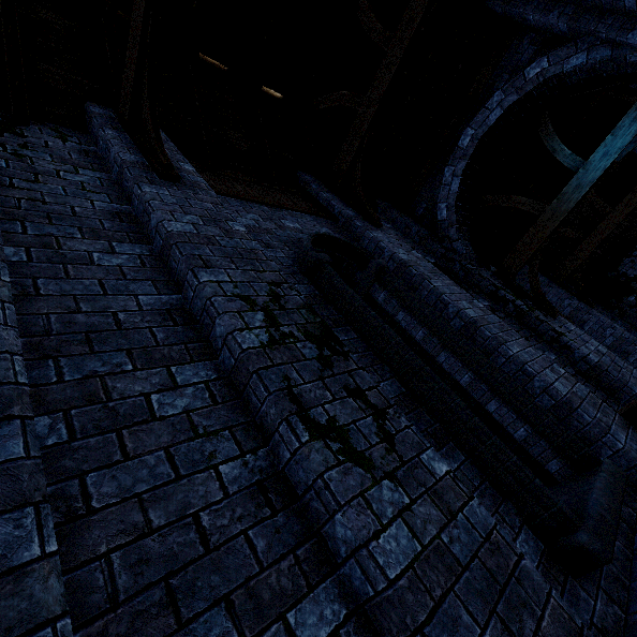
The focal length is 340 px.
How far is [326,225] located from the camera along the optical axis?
20.6 ft

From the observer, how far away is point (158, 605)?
1356mm

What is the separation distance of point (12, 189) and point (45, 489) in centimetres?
293

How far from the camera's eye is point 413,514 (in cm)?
186

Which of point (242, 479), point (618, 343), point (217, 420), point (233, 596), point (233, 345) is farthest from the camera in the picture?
point (618, 343)

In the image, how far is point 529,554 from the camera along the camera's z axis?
2.37m

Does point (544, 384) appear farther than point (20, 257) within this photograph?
Yes

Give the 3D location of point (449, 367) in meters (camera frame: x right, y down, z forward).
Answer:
(1.65, 0.61, 4.27)

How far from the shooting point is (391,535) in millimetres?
1702

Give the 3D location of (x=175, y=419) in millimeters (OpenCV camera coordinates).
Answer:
(-826, 587, 1999)

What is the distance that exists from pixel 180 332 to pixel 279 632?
1854 mm

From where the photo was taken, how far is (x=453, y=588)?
5.34 ft

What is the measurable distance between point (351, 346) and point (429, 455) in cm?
138

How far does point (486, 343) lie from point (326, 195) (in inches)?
163

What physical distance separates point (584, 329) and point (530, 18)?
30.1 feet

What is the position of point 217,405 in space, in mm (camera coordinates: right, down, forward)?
(-644, 558, 2199)

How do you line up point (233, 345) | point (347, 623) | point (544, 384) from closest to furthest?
point (347, 623)
point (233, 345)
point (544, 384)

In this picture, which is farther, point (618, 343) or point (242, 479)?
point (618, 343)

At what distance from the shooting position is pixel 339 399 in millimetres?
2315

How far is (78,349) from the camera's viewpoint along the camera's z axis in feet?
6.83

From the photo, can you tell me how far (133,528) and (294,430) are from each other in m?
0.86

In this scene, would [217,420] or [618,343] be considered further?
[618,343]

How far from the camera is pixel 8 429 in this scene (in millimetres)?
1340
